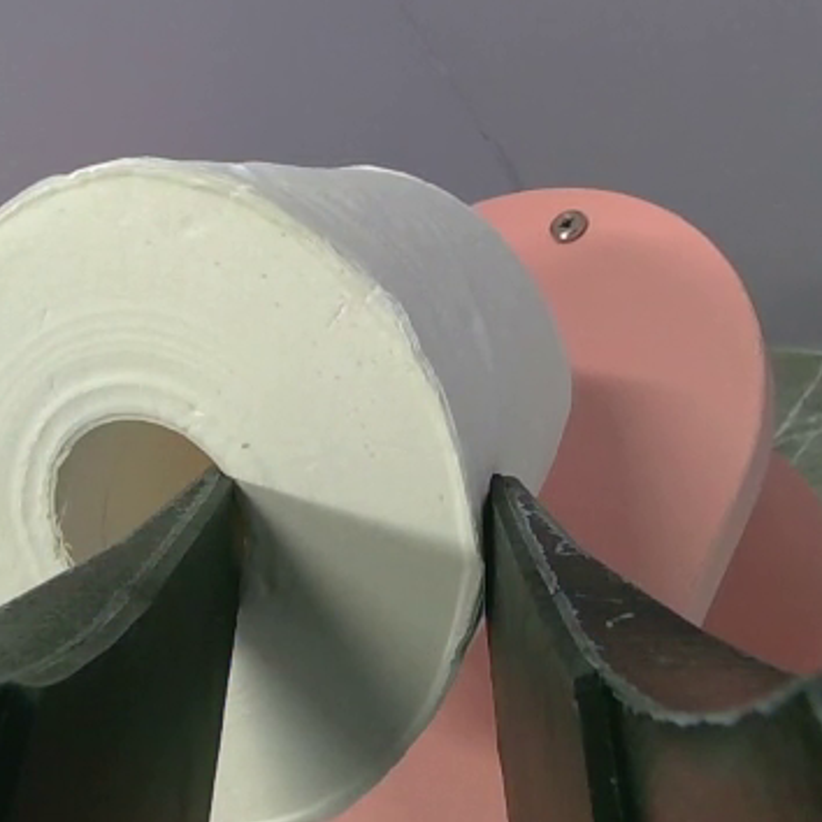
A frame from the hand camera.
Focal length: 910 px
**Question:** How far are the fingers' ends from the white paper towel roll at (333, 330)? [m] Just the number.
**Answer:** 0.036

